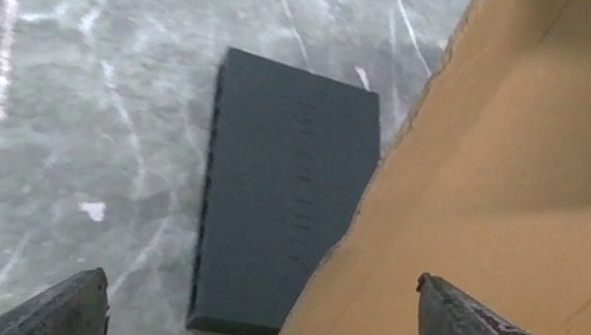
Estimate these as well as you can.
How far is the point at (120, 312) from where the picture was taken? Measure in centimetres. Just the number.
30.4
What is the depth value of the point at (277, 276)? Measure in centimetres. Just the number.
31.8
So how far away from us is the point at (556, 224) in this picture? Measure in centimetres. Just the number.
27.3
Depth to the point at (61, 236), please. Measure in centimetres. Just the number.
30.8
Work out which of the point at (94, 215) and the point at (498, 224) is closer to the camera.
point at (498, 224)
The point at (67, 128) is how far from the camera? Measure in centimetres. Just the number.
33.5
Checking: how far is the point at (120, 312) from the point at (94, 215)? Measure in centimetres. Just the number.
5.1
